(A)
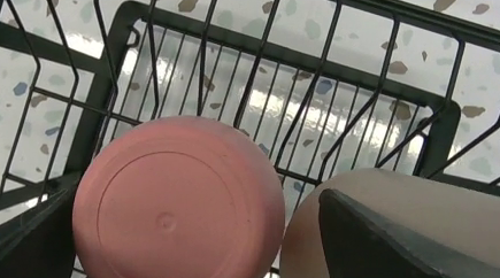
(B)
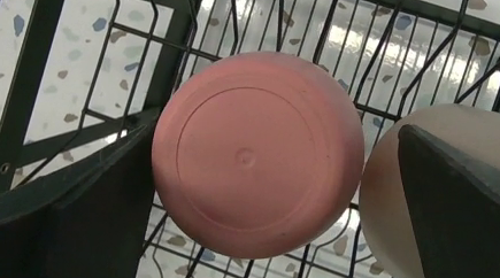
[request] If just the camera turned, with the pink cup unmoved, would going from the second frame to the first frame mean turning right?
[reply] yes
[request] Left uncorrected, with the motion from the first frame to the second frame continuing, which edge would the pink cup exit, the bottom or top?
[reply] top
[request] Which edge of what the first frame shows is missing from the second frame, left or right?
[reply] right
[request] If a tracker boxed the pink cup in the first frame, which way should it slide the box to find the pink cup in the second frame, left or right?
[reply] right
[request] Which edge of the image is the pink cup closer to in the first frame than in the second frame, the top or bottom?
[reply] bottom
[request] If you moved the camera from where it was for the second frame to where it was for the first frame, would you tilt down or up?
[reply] up
